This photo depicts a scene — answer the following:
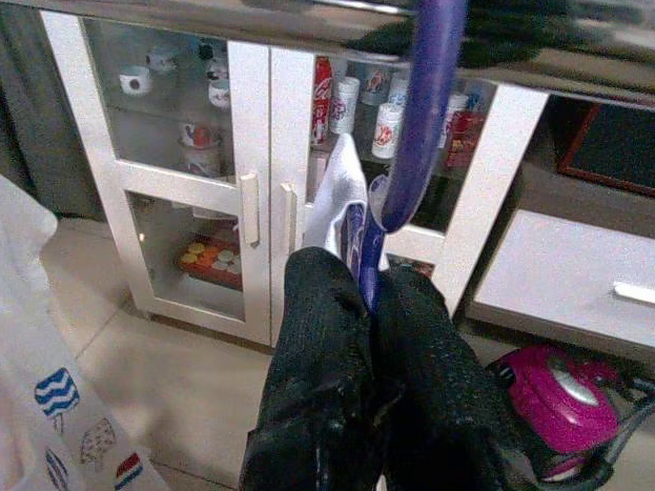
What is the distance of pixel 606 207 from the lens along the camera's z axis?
63.1 centimetres

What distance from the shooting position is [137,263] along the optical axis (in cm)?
93.3

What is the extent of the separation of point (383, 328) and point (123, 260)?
3.170ft

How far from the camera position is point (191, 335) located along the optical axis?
1050 millimetres

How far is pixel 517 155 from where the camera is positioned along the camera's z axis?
23.39 inches

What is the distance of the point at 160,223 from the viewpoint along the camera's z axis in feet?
3.107

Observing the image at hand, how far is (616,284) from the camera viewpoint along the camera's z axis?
0.705 metres

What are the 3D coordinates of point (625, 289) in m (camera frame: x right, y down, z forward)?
(0.496, 0.073, 0.704)

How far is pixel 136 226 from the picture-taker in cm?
87.3

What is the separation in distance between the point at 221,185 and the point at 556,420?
767 millimetres

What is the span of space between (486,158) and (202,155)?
0.490 metres

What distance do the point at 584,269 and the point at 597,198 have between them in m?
0.131

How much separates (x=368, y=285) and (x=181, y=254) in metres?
1.012

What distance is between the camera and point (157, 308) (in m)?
1.020

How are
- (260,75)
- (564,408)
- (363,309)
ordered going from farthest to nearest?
1. (564,408)
2. (260,75)
3. (363,309)

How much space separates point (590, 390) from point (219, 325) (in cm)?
79.2

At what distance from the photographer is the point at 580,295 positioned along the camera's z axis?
2.415 feet

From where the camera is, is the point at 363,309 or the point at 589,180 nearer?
the point at 363,309

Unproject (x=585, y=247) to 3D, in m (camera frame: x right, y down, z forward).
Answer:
(0.411, 0.003, 0.674)

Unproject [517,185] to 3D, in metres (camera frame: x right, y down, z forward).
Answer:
(0.298, -0.094, 0.663)

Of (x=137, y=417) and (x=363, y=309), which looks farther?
(x=137, y=417)

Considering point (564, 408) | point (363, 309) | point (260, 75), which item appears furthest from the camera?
point (564, 408)

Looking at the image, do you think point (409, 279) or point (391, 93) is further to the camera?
point (391, 93)
